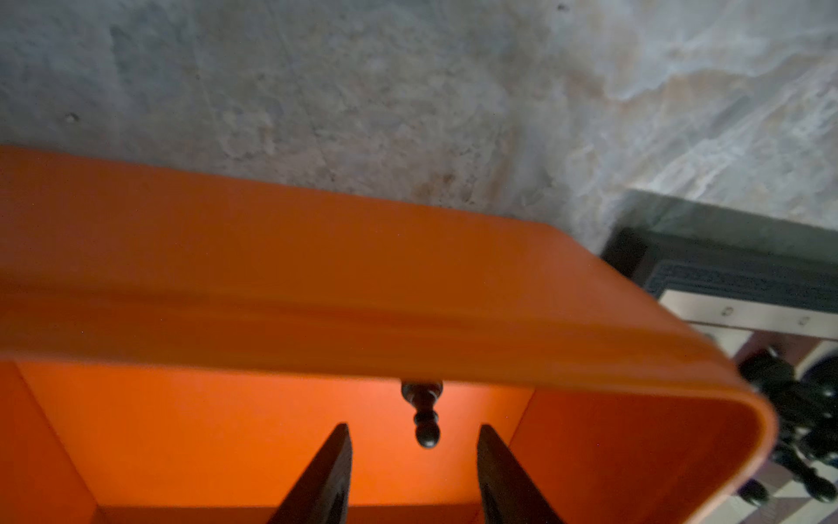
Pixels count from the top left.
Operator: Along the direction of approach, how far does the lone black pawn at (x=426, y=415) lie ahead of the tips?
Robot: 0.6 cm.
